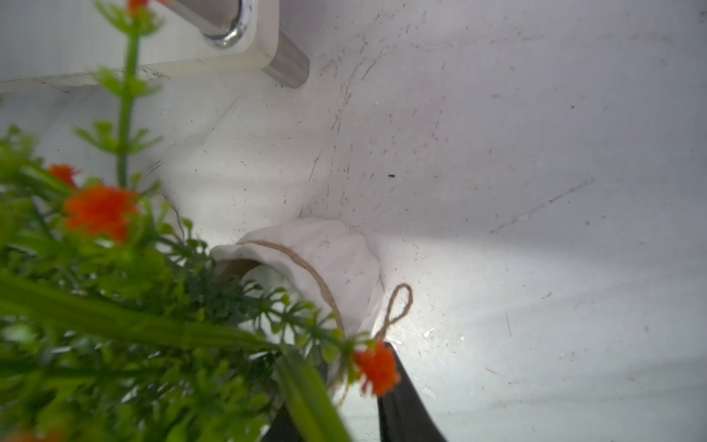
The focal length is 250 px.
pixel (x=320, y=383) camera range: 7 cm.
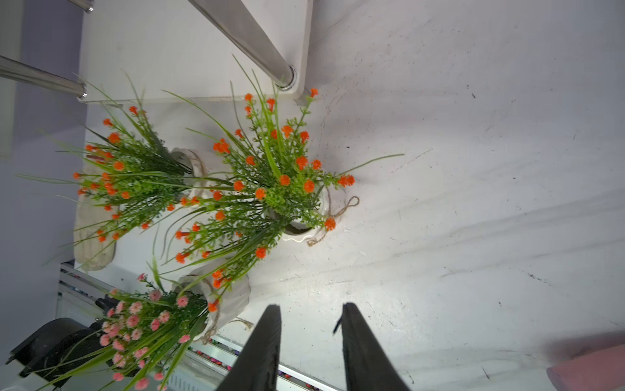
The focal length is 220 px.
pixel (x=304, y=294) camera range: 33 cm.
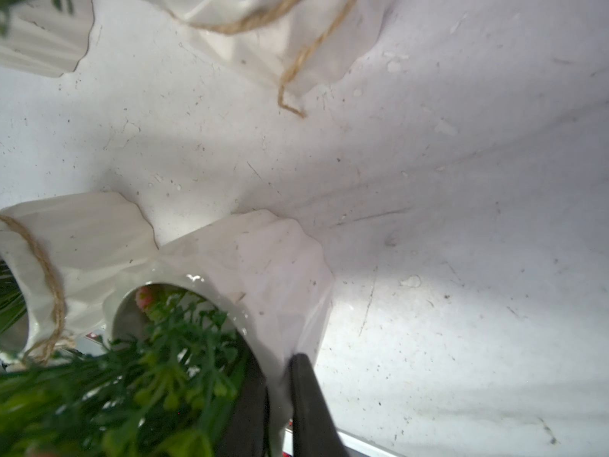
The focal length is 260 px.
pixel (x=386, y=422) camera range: 17 cm.
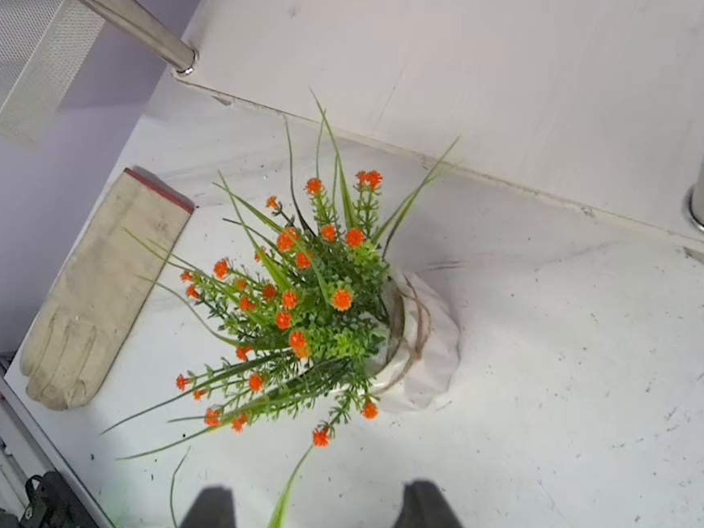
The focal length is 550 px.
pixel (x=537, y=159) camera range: 34 cm.
